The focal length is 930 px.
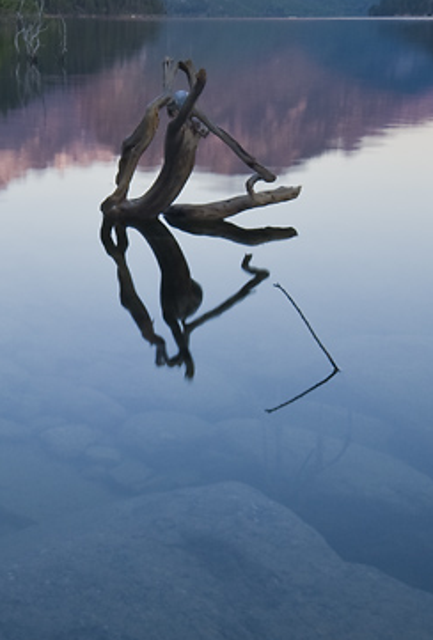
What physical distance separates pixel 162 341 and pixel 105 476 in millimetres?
3855

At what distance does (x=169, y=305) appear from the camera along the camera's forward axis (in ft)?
42.1

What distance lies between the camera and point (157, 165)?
24664mm

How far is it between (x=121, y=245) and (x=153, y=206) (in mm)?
1762

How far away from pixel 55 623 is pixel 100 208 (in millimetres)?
14900

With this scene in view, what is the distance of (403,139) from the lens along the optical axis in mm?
31752

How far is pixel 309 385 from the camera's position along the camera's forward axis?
10045mm

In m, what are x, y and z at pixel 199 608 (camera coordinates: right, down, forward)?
(-0.10, 1.82, 5.76)

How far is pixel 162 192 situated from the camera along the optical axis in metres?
17.7

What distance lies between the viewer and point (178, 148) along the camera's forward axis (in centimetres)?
1694

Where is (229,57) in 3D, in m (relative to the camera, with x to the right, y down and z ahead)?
(0.71, -20.46, 79.06)

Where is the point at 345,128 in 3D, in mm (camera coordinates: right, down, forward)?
(4305, -6472, 34694)

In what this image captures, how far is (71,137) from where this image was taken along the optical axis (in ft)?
97.8

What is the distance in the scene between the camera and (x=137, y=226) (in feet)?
59.8

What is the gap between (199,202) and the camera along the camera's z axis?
1963 cm
